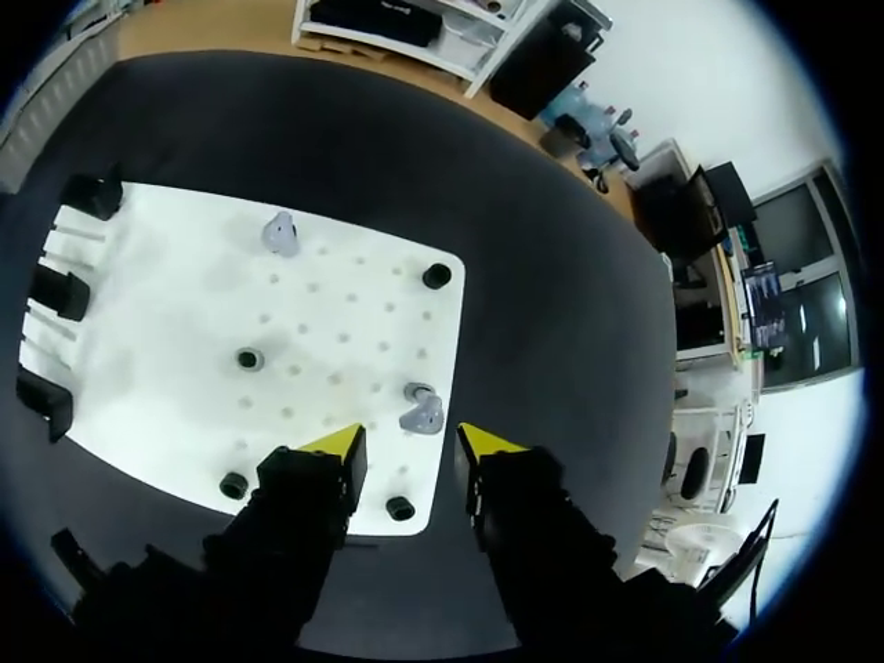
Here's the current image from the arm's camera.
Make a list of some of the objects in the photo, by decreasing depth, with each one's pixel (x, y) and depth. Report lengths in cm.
1. plastic water bottle: [572, 101], 132.6 cm
2. gray plastic part: [427, 417], 11.0 cm
3. gray plastic part: [279, 235], 10.2 cm

